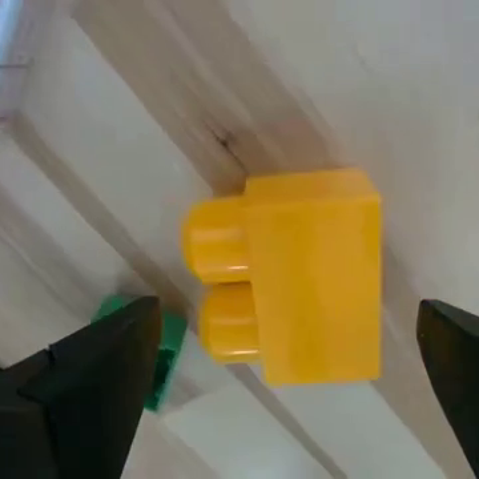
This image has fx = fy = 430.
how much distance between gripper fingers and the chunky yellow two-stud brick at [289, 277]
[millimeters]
19
